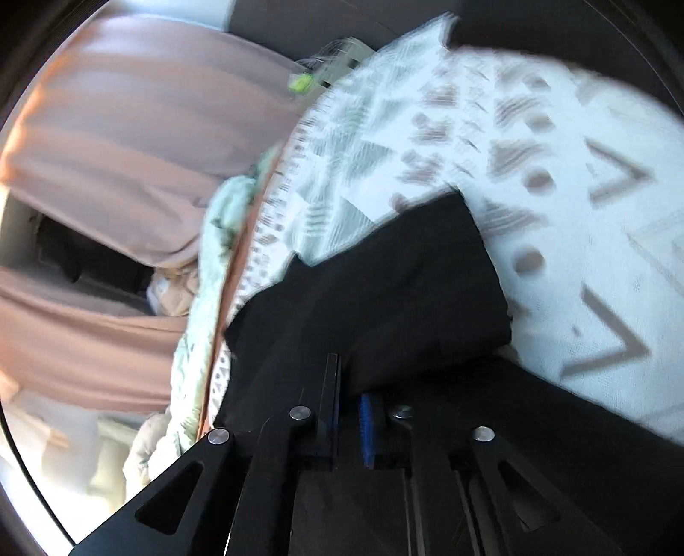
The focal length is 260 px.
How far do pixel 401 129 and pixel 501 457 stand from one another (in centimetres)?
29.0

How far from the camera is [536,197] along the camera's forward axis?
111 millimetres

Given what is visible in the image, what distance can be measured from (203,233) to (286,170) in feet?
2.37

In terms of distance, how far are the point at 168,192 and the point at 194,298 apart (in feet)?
1.89

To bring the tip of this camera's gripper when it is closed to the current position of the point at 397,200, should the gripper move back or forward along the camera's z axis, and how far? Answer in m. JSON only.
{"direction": "forward", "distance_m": 0.088}

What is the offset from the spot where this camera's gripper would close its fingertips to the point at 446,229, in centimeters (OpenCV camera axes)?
(5.8, -7.4, 1.4)

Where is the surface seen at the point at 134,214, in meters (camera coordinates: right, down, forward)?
(-1.069, -0.399, 0.973)

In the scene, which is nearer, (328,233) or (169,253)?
(328,233)

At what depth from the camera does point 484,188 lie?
143 millimetres

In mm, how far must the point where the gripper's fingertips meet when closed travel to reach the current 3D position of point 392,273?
61

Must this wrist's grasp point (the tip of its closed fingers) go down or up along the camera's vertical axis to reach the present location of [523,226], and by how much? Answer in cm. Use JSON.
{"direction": "up", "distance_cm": 7.3}

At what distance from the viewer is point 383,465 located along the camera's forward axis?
66 millimetres

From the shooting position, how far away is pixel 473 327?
108 millimetres

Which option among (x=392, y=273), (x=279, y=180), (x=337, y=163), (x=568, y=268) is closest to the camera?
(x=568, y=268)

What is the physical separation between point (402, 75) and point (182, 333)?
151.0 cm

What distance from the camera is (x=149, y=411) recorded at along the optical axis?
121.3 centimetres

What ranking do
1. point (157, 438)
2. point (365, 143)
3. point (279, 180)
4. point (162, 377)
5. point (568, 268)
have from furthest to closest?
point (162, 377)
point (157, 438)
point (279, 180)
point (365, 143)
point (568, 268)

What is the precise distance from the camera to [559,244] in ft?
0.32

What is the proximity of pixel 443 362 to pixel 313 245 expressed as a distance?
26.8 centimetres

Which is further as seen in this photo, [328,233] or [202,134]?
[202,134]

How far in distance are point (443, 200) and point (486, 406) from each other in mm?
123

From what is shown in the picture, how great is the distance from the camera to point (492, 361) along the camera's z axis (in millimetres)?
114

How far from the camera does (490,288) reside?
0.11 meters

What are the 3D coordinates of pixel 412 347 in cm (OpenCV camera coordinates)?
(3.1, 2.4, 11.6)

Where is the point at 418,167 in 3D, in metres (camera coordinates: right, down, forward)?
(0.063, -0.108, 0.202)

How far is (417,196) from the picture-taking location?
0.20 m
